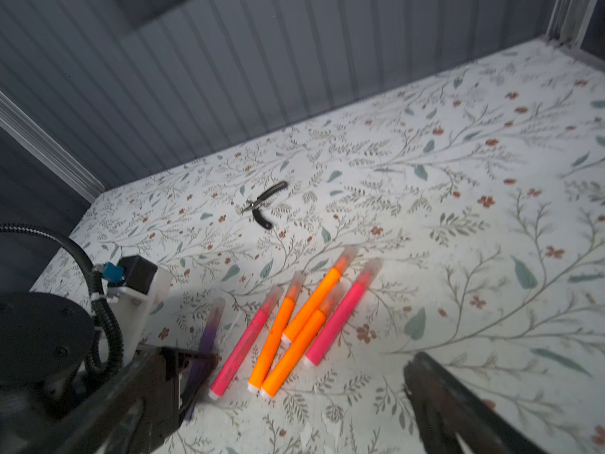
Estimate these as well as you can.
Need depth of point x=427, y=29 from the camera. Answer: 502 mm
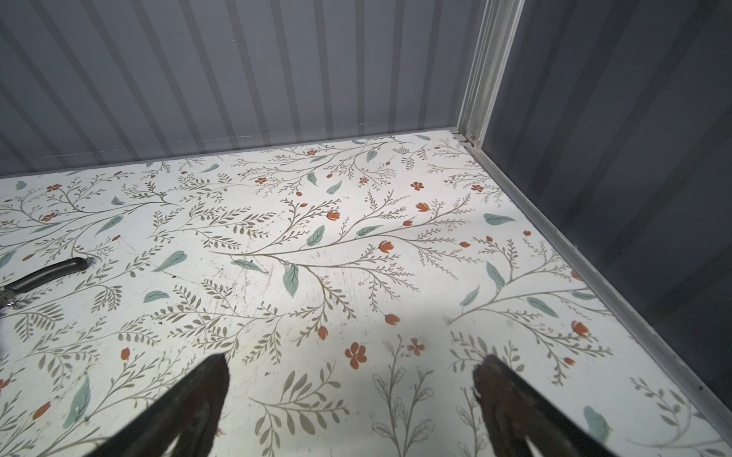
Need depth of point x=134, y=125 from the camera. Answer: 412 mm
